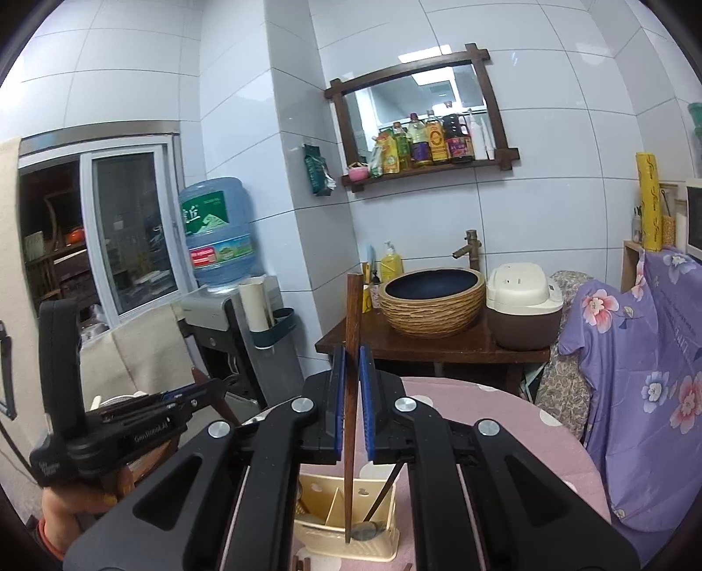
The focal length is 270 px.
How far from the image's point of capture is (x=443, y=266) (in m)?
1.133

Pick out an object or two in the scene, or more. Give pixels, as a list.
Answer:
- long brown chopstick (351, 316)

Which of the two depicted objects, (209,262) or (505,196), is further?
(505,196)

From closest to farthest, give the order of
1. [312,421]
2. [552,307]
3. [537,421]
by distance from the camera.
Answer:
[312,421]
[537,421]
[552,307]

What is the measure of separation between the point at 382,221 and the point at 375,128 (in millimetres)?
437

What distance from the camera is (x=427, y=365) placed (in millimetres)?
881

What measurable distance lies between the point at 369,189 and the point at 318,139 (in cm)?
32.5

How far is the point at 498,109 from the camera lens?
780 millimetres

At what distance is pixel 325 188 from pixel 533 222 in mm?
850

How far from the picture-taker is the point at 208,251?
0.841 m

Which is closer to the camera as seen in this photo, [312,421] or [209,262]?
[312,421]

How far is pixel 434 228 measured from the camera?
1.102m

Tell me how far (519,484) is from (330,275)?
1055 millimetres

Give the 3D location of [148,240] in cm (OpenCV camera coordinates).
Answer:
(-87.3, -18.5, 91.0)

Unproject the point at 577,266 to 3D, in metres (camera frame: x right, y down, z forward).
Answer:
(0.955, -0.073, 0.845)

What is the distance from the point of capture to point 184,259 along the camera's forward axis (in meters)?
1.023

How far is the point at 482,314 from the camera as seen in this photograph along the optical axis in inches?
35.29

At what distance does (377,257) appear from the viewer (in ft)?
4.140
